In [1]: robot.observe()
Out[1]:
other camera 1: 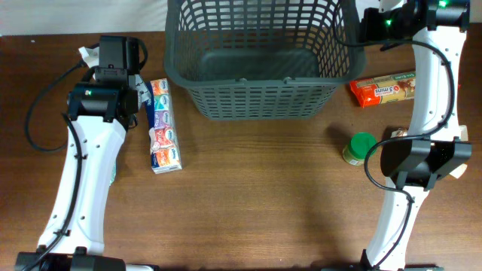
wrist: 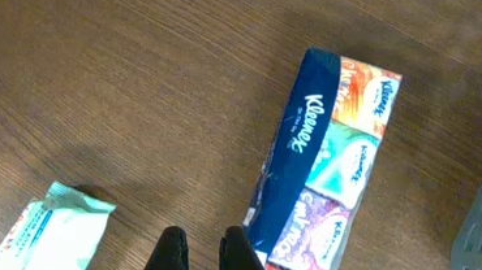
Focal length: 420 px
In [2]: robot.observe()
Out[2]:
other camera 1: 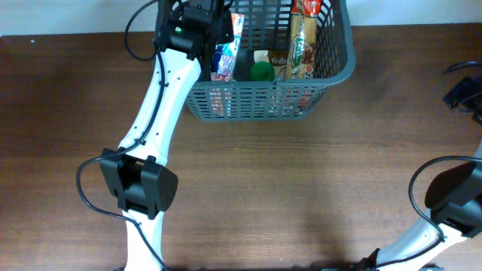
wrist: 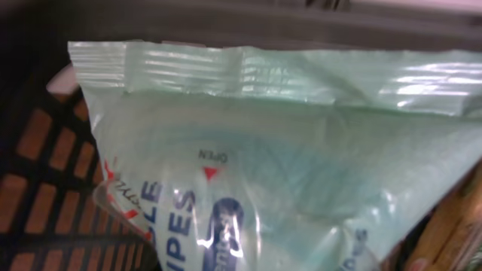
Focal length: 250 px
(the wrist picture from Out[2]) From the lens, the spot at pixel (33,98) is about 12.6 centimeters away.
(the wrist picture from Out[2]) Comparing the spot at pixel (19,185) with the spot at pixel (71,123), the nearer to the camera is the spot at pixel (19,185).
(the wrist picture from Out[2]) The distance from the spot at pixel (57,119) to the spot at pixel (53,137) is 1.1 centimeters.
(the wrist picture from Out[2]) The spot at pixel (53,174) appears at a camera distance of 14.2 centimeters.
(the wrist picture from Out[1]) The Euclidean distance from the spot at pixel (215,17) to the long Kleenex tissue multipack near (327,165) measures 17.6 centimeters.
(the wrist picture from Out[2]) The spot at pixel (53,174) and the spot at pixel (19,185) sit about 2.0 centimeters from each other.
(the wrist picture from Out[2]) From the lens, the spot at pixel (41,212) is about 13.6 centimeters away.
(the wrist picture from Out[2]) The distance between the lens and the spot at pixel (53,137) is 14.0 centimeters.
